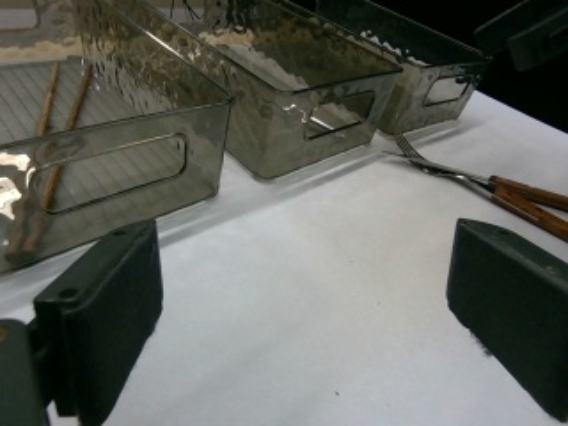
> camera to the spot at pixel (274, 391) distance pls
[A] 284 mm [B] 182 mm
[B]
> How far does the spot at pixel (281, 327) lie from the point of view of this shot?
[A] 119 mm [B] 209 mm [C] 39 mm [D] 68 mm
[B]
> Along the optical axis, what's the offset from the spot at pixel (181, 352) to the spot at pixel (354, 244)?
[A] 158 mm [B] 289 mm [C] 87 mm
[C]
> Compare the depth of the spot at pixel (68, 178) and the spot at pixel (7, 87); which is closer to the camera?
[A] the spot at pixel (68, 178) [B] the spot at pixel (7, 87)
[A]
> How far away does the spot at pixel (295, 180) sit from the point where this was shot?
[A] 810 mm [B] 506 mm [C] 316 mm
[C]
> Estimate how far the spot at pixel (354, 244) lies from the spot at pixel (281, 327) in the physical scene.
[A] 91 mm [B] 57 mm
[A]
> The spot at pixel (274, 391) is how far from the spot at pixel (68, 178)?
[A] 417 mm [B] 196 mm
[B]
